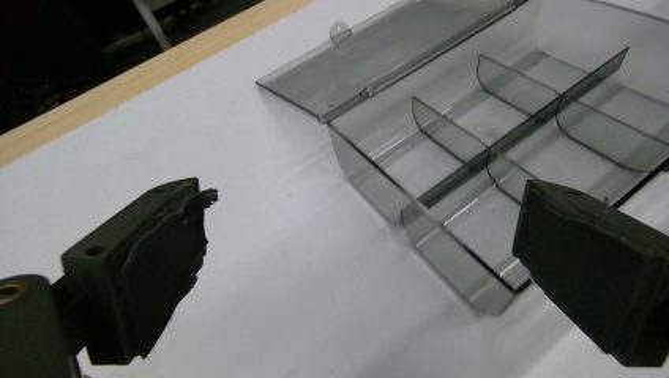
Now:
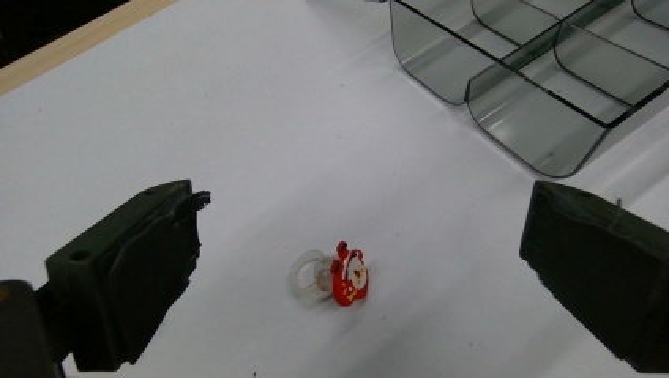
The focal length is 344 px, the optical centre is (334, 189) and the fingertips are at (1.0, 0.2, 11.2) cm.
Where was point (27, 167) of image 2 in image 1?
out of view
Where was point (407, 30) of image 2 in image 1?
[345, 153]
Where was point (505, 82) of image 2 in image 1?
[428, 217]
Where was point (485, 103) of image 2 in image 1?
[417, 230]
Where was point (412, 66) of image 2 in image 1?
[356, 180]
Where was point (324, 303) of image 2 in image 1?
out of view
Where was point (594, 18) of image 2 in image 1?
[518, 140]
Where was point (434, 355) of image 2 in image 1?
out of view
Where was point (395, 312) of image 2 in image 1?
out of view
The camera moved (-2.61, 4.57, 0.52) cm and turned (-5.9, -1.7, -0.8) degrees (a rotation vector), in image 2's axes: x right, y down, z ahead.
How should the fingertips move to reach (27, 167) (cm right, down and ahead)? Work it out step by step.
Same point in image 1: out of view, so can't triangulate
Estimated depth ≈ 23.3 cm
Right of the camera ≈ -21.1 cm
Down from the camera ≈ -1.5 cm
From the fingertips = (right, down, depth) − fingertips = (-21.1, -1.5, 23.3) − (1.0, 0.2, 11.2) = (-22.1, -1.7, 12.1) cm
Between the fingers? no
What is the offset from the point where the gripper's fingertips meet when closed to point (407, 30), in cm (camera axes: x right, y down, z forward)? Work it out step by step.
Same point in image 1: (345, 153)
Lens distortion: small
Without the rotation = (345, 153) rotated by (5.9, 1.7, 0.8) degrees = (356, 117)
Disparity in y = 117 − 30 = 87 px
Pixels from centre = 117 − 189 = -72 px
Depth = (focal length × move down − pixels from centre × move ahead) / disparity = (344 × 4.57 − (-72) × 0.52) / 87 = (1572.08 − (-37.44)) / 87 = 1609.52 / 87 = 18.5 cm
Right of the camera = (x − centre x) × depth / focal length = (407 − 334) × 18.5 / 344 = 3.9 cm
Down from the camera = (y − centre y) × depth / focal length = (30 − 189) × 18.5 / 344 = -8.6 cm
From the fingertips = (right, down, depth) − fingertips = (3.9, -8.6, 18.5) − (1.0, 0.2, 11.2) = (2.9, -8.8, 7.3) cm
Between the fingers? no
